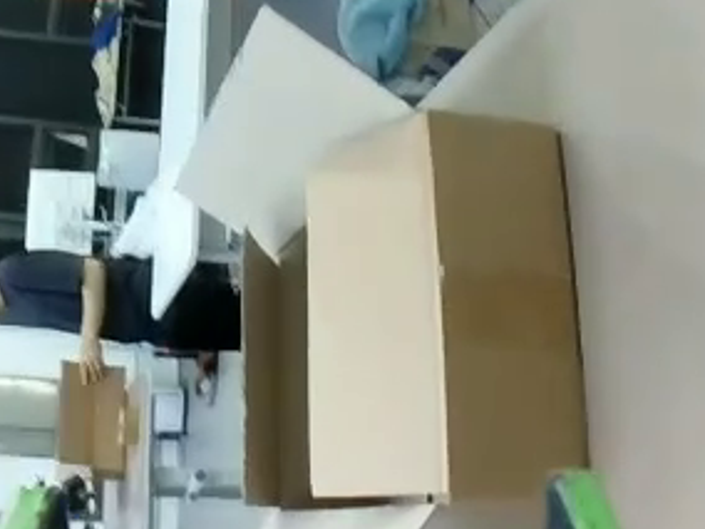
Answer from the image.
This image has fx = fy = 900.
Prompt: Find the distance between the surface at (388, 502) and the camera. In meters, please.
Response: 0.588m.

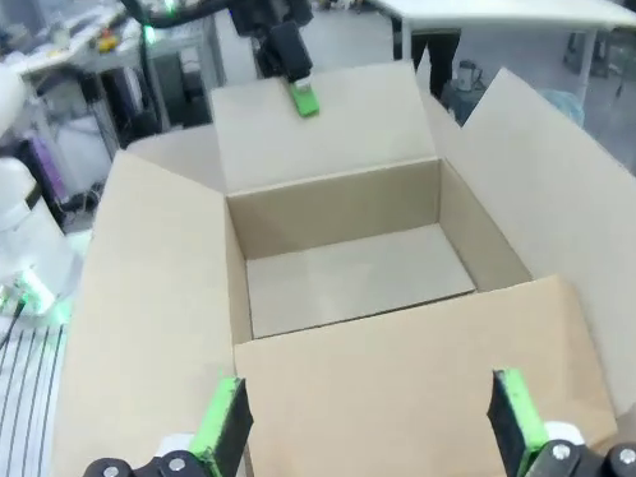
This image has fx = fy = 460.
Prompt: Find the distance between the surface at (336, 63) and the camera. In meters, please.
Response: 3.006m.

